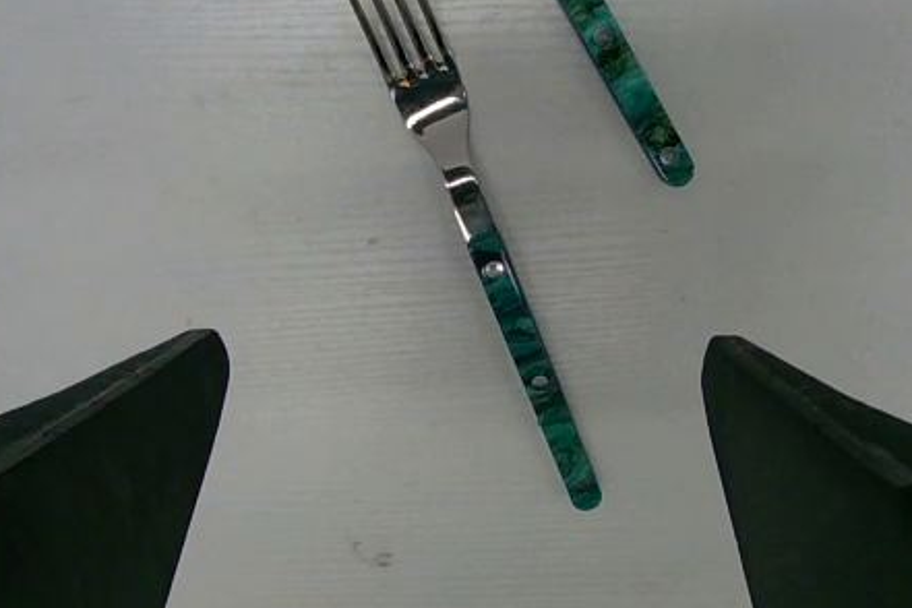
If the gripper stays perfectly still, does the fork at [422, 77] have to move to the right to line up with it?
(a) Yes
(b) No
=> (a) Yes
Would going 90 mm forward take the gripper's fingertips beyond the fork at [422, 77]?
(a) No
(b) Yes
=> (a) No
